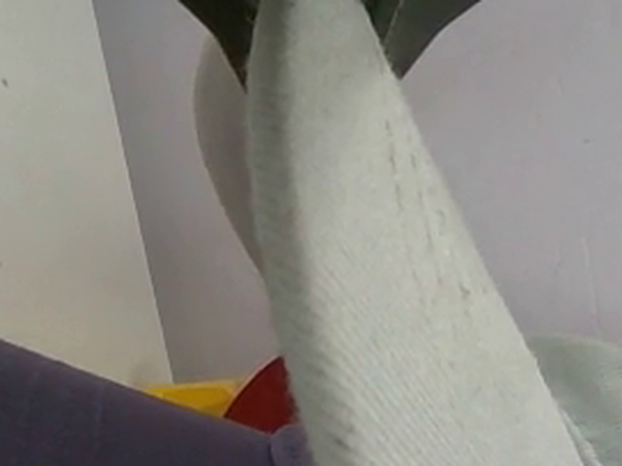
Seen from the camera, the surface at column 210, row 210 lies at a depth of 721 millimeters.
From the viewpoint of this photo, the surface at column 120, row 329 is 502 millimeters away.
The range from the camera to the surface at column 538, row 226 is 712 millimeters.
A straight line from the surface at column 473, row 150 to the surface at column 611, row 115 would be 111 millimeters long.
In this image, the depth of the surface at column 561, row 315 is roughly 708 millimeters.
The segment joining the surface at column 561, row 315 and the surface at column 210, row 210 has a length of 287 millimeters.
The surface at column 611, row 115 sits 715 millimeters from the camera.
